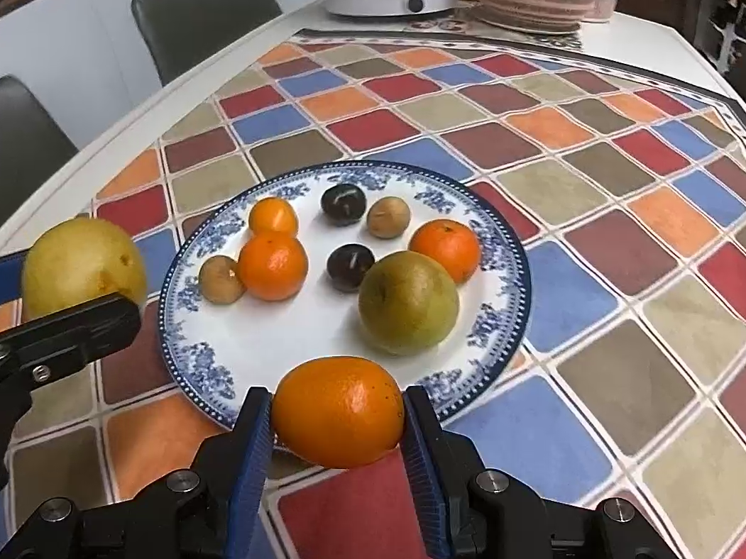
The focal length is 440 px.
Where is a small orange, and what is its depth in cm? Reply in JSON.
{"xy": [335, 408], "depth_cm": 10.2}
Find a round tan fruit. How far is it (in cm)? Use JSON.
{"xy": [86, 258], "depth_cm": 12.4}
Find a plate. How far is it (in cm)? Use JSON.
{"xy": [221, 351], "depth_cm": 22.9}
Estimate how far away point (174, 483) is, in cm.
7.3
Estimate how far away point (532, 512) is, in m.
0.064
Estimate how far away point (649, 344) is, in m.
0.201
